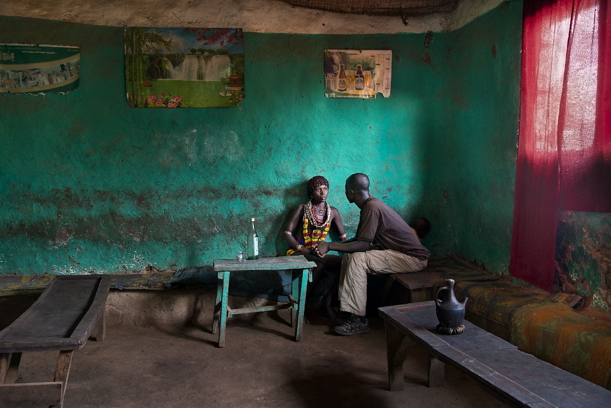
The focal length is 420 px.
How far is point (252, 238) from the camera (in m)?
3.670
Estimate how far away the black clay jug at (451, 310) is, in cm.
224.8
